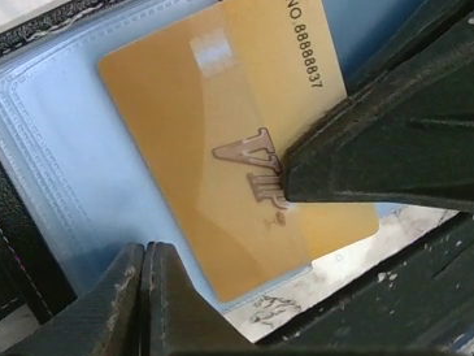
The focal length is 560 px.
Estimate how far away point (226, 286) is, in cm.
16.6
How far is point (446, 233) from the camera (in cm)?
23.2
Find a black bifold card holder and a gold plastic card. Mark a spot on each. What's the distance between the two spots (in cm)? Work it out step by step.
Black bifold card holder: at (38, 170), depth ≈ 13.1 cm
Gold plastic card: at (220, 113), depth ≈ 14.4 cm
Gap in the image plane ≈ 4.6 cm
Depth gap = 14.4 - 13.1 = 1.3 cm
Distance = sqrt(gap in the image plane^2 + depth gap^2) = sqrt(4.6^2 + 1.3^2) = 4.8 cm
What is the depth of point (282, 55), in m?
0.142
